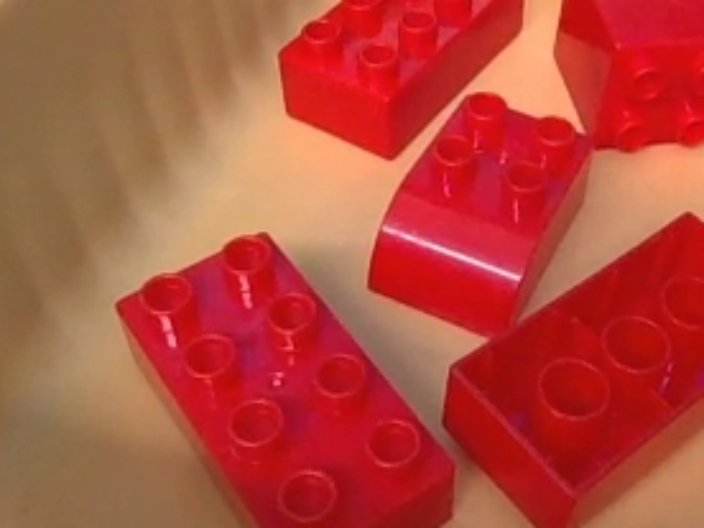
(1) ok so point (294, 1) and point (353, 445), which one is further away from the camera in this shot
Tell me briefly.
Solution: I'd go with point (294, 1).
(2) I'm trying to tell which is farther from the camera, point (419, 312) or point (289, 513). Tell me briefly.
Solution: Probably point (419, 312).
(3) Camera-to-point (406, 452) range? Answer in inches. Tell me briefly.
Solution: Close to 6.6 in.
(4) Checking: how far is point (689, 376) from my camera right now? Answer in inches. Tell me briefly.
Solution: That's 6.8 in.
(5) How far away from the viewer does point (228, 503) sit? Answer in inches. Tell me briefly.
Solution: Close to 7.3 in.
